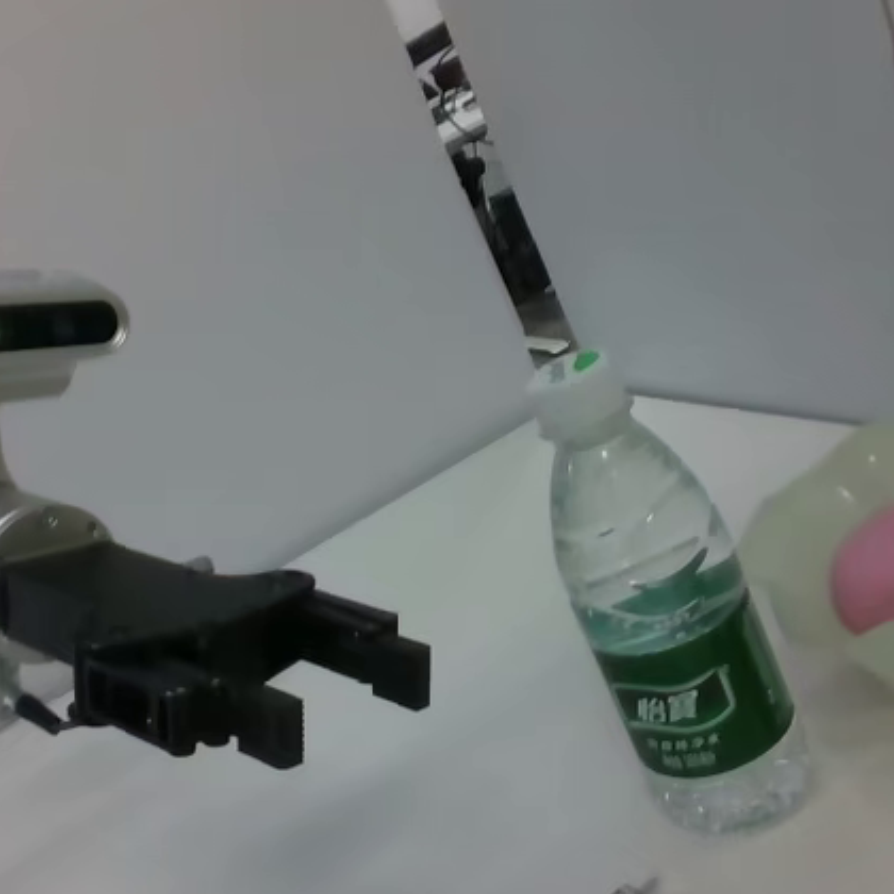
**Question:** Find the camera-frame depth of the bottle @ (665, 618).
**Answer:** In camera coordinates, the bottle @ (665, 618) has a depth of 17.2 inches.

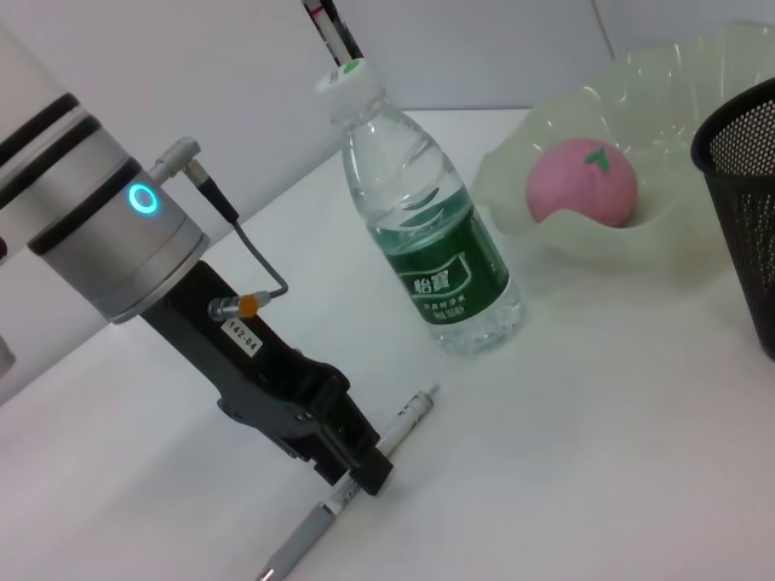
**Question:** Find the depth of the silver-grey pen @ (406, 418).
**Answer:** In camera coordinates, the silver-grey pen @ (406, 418) has a depth of 16.5 inches.

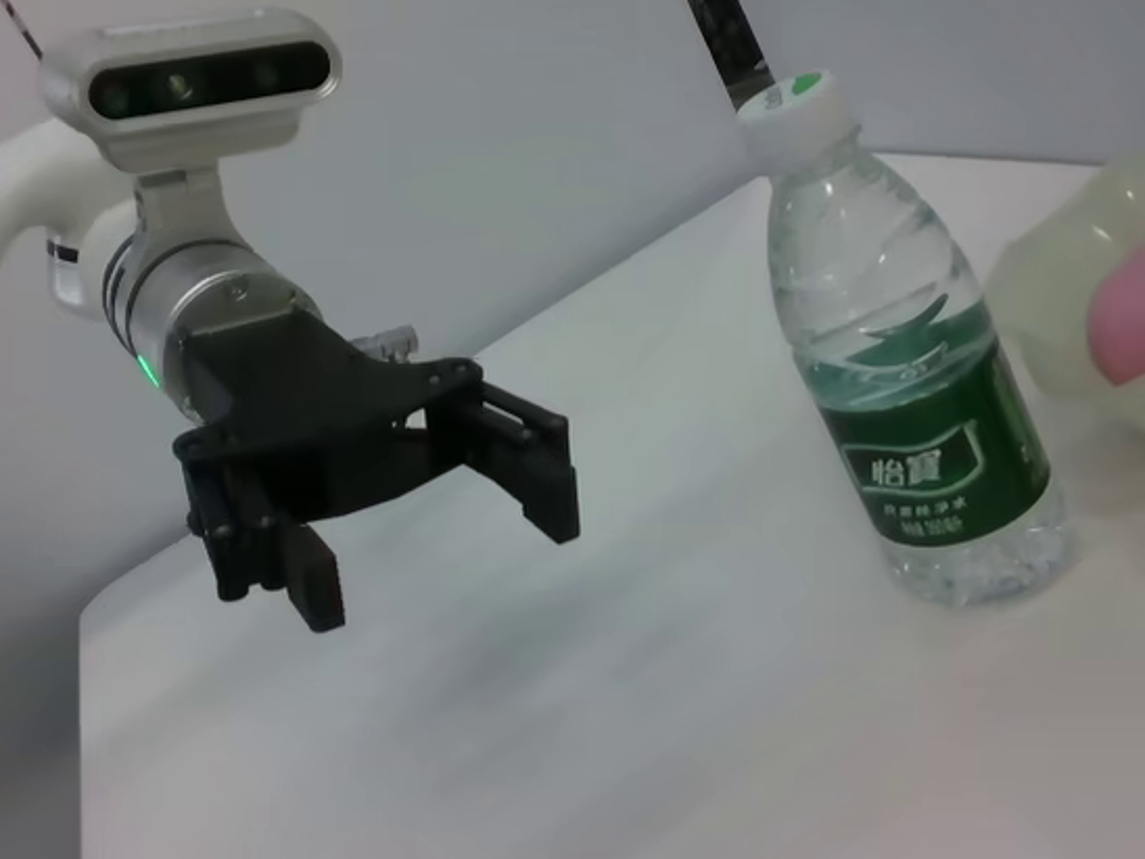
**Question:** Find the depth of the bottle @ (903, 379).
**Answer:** In camera coordinates, the bottle @ (903, 379) has a depth of 15.3 inches.

